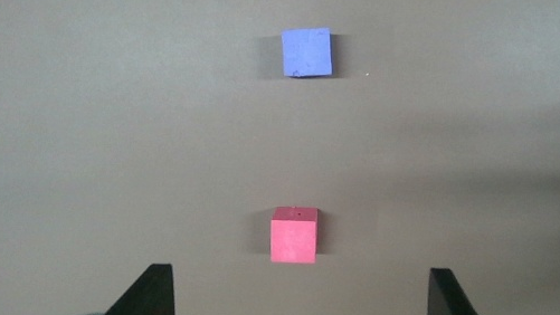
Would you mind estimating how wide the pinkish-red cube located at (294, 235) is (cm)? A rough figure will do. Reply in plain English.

Side to side, the width of the pinkish-red cube located at (294, 235) is about 7 cm.

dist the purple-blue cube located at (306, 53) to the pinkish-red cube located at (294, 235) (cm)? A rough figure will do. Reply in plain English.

The purple-blue cube located at (306, 53) and the pinkish-red cube located at (294, 235) are 24 cm apart.

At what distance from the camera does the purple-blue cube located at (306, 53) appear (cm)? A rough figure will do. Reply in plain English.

Measured from the camera, the purple-blue cube located at (306, 53) is 55 cm away.

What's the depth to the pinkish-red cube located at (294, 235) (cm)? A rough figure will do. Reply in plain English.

The camera sees the pinkish-red cube located at (294, 235) at a depth of 58 cm.

